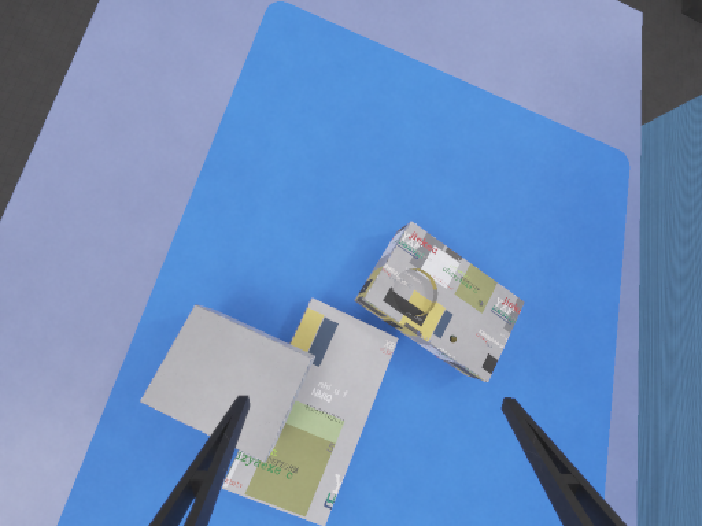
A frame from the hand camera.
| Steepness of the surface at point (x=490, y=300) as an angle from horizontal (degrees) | 0 degrees |
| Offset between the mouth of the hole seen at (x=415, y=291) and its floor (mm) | 6 mm |
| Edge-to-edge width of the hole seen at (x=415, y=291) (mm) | 33 mm |
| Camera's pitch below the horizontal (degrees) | 74 degrees |
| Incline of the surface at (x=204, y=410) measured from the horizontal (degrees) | 11 degrees |
